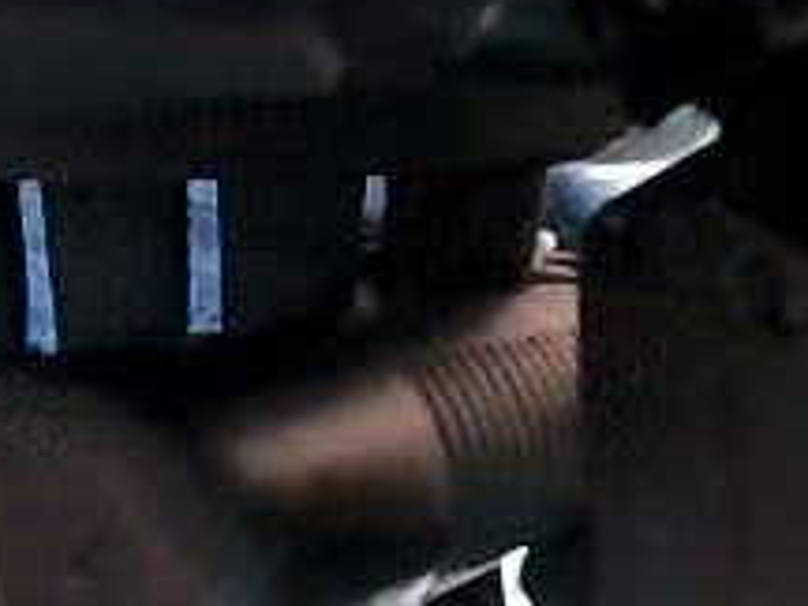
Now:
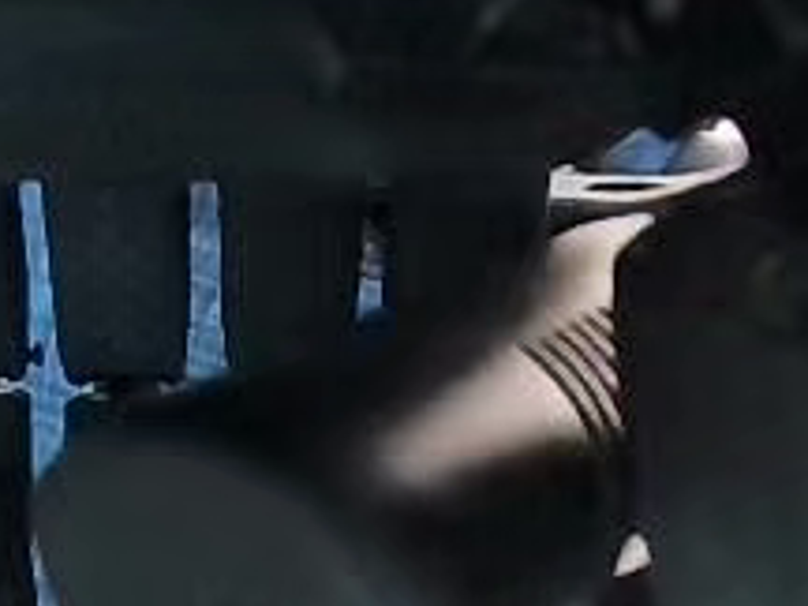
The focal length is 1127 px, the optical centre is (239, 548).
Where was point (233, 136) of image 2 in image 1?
on the gripper
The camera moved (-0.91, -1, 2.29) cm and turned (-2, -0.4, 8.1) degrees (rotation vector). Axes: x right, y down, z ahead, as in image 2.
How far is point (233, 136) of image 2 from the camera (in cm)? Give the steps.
In image 1: it moves with the camera, so can't triangulate
Estimated depth ≈ 6.7 cm
